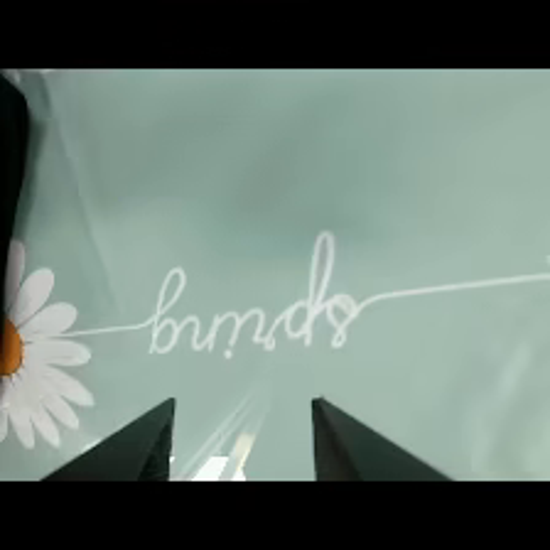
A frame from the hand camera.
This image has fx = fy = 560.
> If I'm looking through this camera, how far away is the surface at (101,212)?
about 9.9 inches
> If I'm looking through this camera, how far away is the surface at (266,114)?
about 8.3 inches
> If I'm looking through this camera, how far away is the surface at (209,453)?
about 10.9 inches
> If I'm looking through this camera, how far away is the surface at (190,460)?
about 11.1 inches
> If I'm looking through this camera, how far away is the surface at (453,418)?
about 8.8 inches
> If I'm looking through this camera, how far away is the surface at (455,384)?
about 8.5 inches
